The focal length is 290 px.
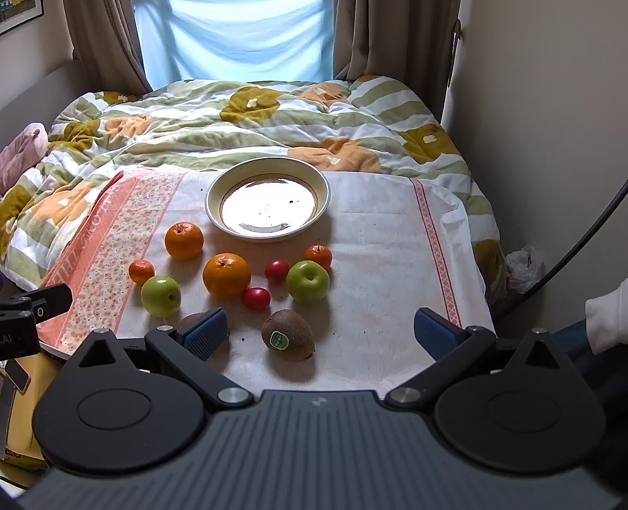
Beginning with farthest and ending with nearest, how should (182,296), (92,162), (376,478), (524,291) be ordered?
(92,162)
(524,291)
(182,296)
(376,478)

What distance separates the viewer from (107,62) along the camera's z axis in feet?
3.69

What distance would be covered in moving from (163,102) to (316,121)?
83.4 centimetres

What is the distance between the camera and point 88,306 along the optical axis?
13.27 inches

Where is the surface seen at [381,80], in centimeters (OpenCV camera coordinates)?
(28.0, -70.5, 112.6)

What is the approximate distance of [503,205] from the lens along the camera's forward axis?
93.0cm

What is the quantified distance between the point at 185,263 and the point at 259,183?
0.643 ft

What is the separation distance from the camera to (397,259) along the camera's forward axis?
0.42m

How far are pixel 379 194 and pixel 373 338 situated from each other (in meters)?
0.27

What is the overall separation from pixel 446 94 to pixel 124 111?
1.65m

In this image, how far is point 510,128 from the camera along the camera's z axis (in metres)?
0.84

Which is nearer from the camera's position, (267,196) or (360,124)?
(267,196)

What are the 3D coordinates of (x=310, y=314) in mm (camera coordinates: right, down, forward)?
(-9, 91, 355)

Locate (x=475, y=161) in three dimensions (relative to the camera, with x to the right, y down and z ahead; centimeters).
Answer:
(69.7, -35.2, 112.2)

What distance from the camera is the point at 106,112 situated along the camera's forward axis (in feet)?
3.49

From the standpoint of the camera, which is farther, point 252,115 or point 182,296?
point 252,115

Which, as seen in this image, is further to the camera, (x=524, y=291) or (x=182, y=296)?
(x=524, y=291)

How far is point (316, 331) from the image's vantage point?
1.119 ft

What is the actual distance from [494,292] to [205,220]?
0.73 meters

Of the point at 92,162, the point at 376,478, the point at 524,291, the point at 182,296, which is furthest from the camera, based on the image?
the point at 92,162

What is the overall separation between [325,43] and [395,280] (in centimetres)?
148.6

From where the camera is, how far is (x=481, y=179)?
1093 mm

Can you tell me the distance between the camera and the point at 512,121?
0.82 metres
